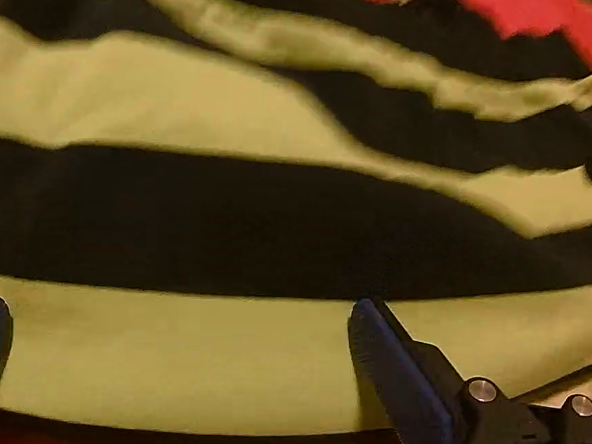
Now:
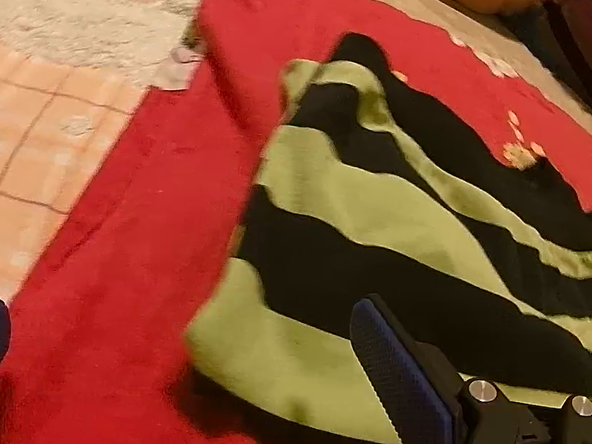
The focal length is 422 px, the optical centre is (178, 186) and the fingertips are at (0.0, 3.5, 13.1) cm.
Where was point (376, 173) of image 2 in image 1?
[88, 44]
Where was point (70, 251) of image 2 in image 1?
out of view
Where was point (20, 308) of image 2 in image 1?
out of view
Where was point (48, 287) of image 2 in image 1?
out of view
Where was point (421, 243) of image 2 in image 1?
[155, 117]
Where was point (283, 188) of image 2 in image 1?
out of view
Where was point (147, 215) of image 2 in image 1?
out of view
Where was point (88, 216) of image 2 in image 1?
out of view
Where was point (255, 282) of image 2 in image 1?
out of view
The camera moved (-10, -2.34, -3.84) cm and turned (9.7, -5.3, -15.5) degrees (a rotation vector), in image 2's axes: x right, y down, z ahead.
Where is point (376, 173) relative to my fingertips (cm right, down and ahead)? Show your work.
Match in image 1: (88, 44)
Lens distortion: too large to triangulate
Estimated depth ≈ 18.5 cm
Right of the camera ≈ 9.4 cm
Down from the camera ≈ -0.6 cm
From the fingertips = (right, down, depth) − fingertips = (9.4, -0.6, 18.5) − (0.0, 3.5, 13.1) = (9.4, -4.1, 5.4) cm
Between the fingers? no
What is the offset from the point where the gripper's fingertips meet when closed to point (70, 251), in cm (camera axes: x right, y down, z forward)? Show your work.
Match in image 1: out of view, so can't triangulate
Estimated depth ≈ 18.0 cm
Right of the camera ≈ -4.7 cm
Down from the camera ≈ 2.9 cm
From the fingertips = (right, down, depth) − fingertips = (-4.7, 2.9, 18.0) − (0.0, 3.5, 13.1) = (-4.7, -0.6, 4.9) cm
Between the fingers? no
